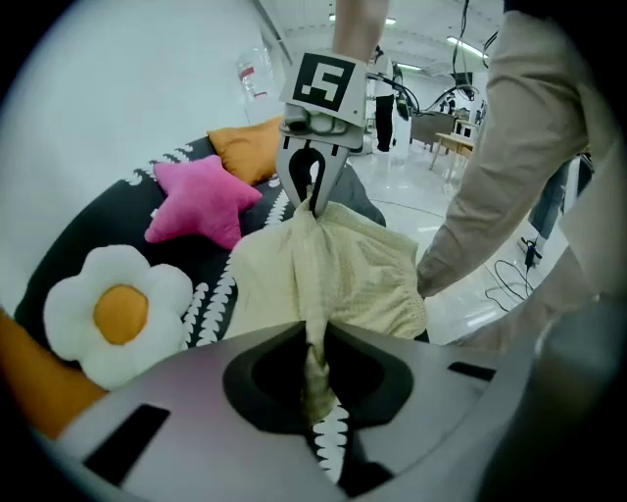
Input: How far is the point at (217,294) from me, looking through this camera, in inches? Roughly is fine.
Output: Around 10in
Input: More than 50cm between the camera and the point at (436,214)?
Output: Yes
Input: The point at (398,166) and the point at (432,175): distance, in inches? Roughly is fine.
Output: Around 17in
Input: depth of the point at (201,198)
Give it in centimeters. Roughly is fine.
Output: Around 31cm
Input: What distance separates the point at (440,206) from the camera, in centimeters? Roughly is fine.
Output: Around 92cm
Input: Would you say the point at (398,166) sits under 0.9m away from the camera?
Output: No
